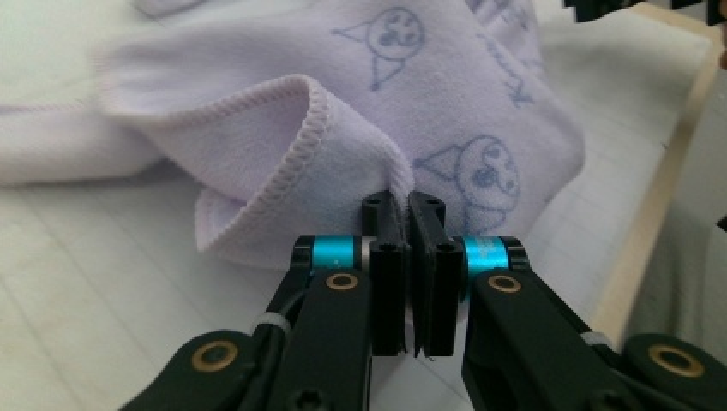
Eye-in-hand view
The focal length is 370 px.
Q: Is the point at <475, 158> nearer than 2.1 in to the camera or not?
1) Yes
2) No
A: 2) No
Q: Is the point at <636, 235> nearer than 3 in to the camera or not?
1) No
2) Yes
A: 1) No
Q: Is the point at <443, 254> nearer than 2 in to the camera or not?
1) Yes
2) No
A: 2) No
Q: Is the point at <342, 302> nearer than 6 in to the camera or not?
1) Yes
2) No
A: 1) Yes
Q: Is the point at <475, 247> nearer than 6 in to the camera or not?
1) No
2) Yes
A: 2) Yes
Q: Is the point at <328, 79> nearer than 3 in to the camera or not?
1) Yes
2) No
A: 2) No
